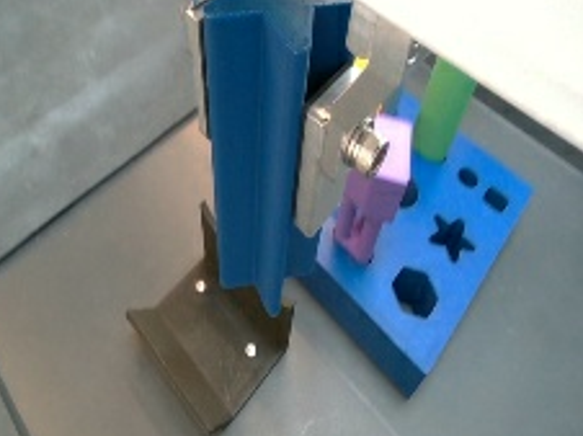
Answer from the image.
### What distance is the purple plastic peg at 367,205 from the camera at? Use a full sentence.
Measured from the camera, the purple plastic peg at 367,205 is 33.7 cm away.

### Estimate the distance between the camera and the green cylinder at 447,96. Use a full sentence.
The estimated depth of the green cylinder at 447,96 from the camera is 40.8 cm.

